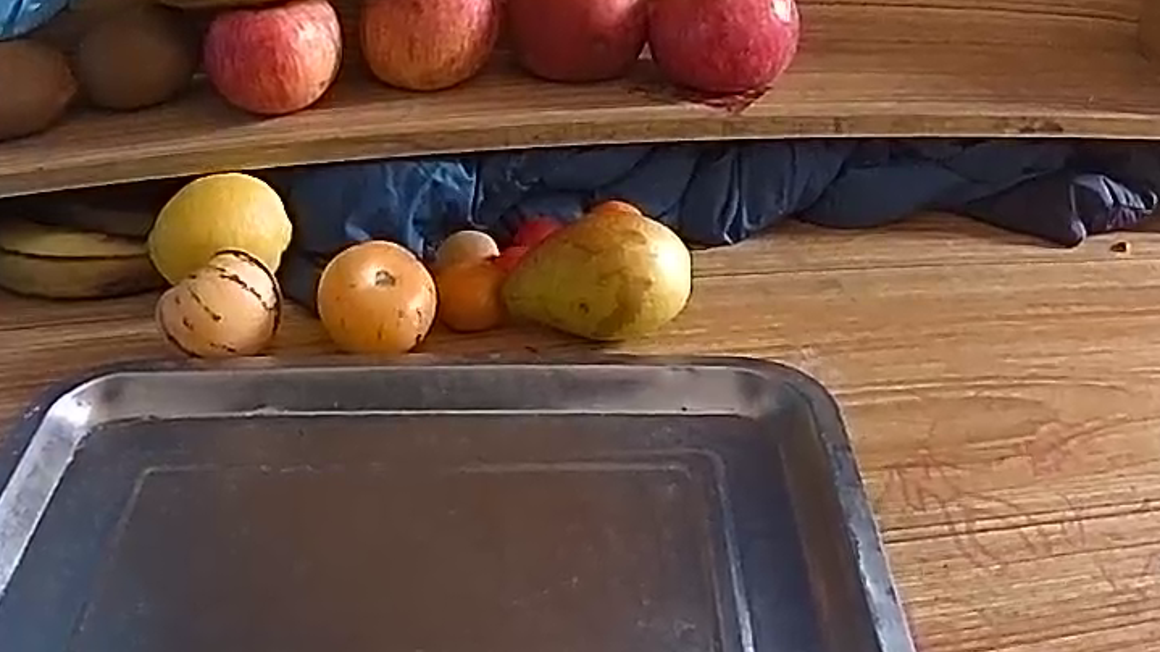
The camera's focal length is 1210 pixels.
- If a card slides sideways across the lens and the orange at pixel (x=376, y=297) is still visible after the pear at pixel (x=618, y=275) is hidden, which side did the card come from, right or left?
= right
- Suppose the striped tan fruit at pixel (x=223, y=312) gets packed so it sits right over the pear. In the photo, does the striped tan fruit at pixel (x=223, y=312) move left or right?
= right
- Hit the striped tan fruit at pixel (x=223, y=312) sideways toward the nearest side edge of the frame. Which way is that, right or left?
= left
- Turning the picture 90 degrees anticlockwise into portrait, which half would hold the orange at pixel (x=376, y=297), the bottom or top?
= bottom
